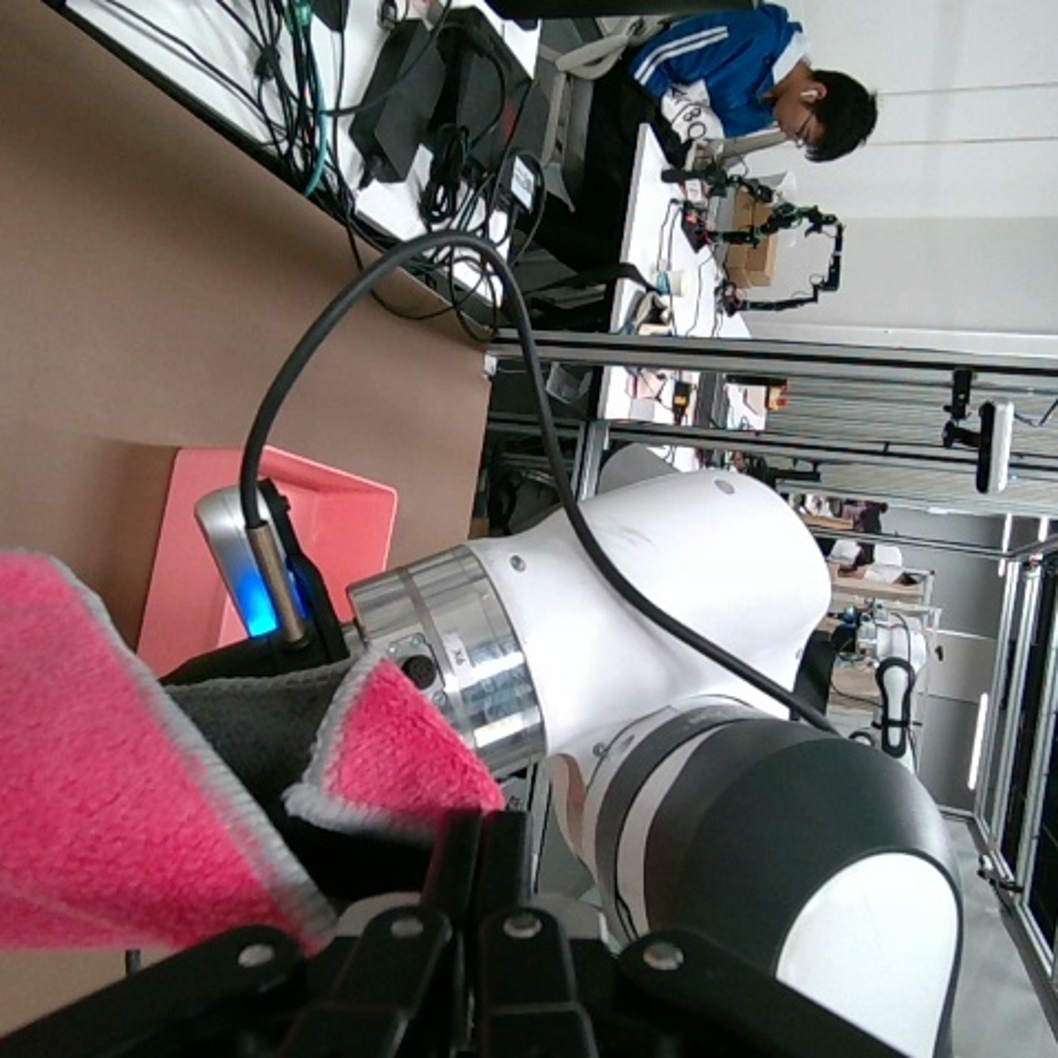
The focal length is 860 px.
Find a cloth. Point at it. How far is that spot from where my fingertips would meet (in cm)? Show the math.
Where the fingertips would meet: at (484, 861), depth ≈ 16.4 cm
Cloth: at (25, 752), depth ≈ 14.8 cm
Forward = object depth − fingertip depth = 14.8 − 16.4 = -1.6 cm
Right of the fingertips ≈ -7.9 cm
Down from the fingertips ≈ -2.5 cm
Distance = √(forward² + right² + down²) = √((-1.6)² + (-7.9)² + (-2.5)²) = 8.4 cm
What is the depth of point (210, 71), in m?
0.794
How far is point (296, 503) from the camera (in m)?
1.002
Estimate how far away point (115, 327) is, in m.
0.738
